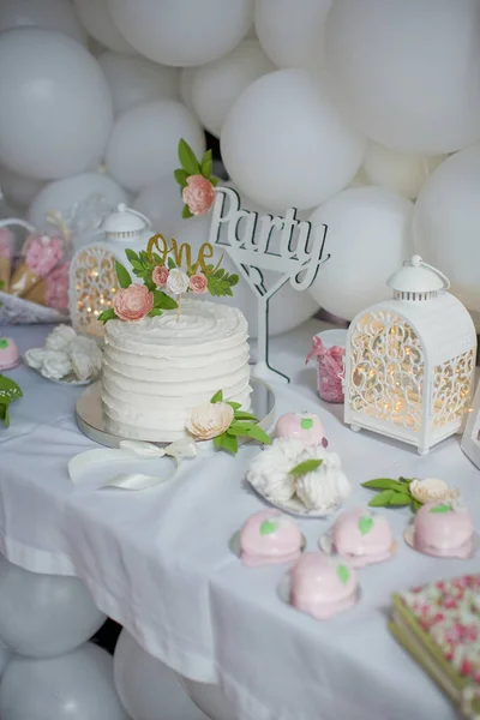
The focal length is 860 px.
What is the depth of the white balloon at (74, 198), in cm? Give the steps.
Edges: (28, 216), (123, 190)
Actual size ≈ 29.4 cm
Size in pixels = √((123 − 28)² + (216 − 190)²) = 98 px
Depth = focal length × actual size / size in pixels = 860 × 29.4 / 98 = 258.0 cm
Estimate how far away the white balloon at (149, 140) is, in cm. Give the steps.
Edges: (106, 167), (198, 121)
Actual size ≈ 30.0 cm
Size in pixels = √((198 − 106)² + (167 − 121)²) = 103 px
Depth = focal length × actual size / size in pixels = 860 × 30.0 / 103 = 250.5 cm
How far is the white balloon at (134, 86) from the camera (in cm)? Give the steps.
Edges: (103, 71), (179, 71)
Actual size ≈ 23.3 cm
Size in pixels = 179 − 103 = 76 px
Depth = focal length × actual size / size in pixels = 860 × 23.3 / 76 = 263.7 cm
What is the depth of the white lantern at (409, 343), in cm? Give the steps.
Edges: (415, 255), (407, 444)
Actual size ≈ 35.6 cm
Size in pixels = √((415 − 407)² + (444 − 255)²) = 189 px
Depth = focal length × actual size / size in pixels = 860 × 35.6 / 189 = 162.0 cm
